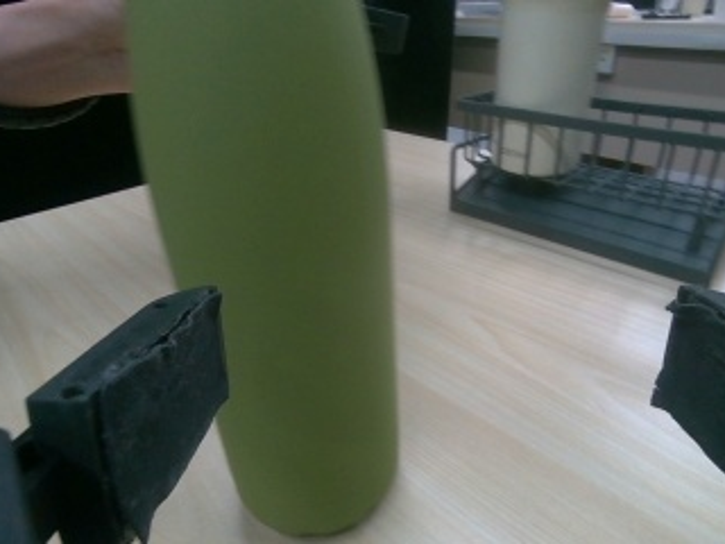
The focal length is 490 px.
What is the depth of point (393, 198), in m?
0.508
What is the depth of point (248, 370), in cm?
14.7
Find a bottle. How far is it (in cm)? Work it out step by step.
Position in the image: (279, 261)
Edge pixels: (172, 272), (391, 256)
Size in pixels = √((391 - 172)² + (272 - 256)²) = 220 px
True size ≈ 6.4 cm
Distance = focal length · true size / size in pixels = 490 · 6.4 / 220 = 14.3 cm
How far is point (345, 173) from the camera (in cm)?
13.2
